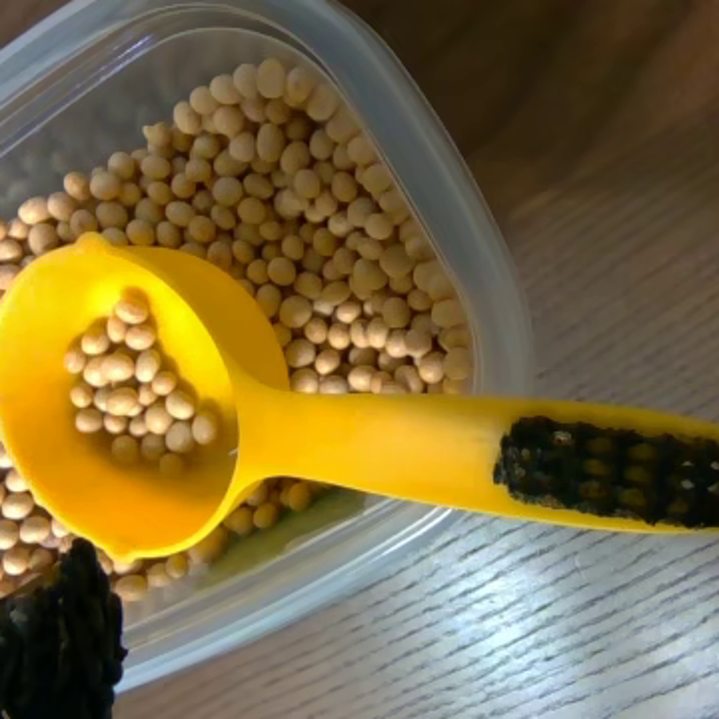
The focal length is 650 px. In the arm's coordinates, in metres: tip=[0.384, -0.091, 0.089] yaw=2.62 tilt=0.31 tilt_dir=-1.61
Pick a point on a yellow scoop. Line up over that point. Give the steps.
Yellow scoop: at (394, 446)
Spot straight below the gripper: (437, 512)
Offset right in the picture ≈ -0.007 m
Offset up in the picture ≈ 0.014 m
Picture right, in the arm's axes = (cos(yaw), sin(yaw)) = (cos(2.62), sin(2.62)) = (-0.867, 0.498)
Picture up, in the arm's axes = (-sin(yaw), cos(yaw)) = (-0.498, -0.867)
Move = offset right * picture right + offset up * picture up = -0.007 * (-0.867, 0.498) + 0.014 * (-0.498, -0.867) = (-0.001, -0.016) m
Goal = tip + move = (0.384, -0.091) + (-0.001, -0.016) = (0.383, -0.107) m
Length of the move = sqrt((-0.001)^2 + (-0.016)^2) = 0.016 m
Lined up before the move (within 0.02 m)? 0.016 < 0.02, so yes
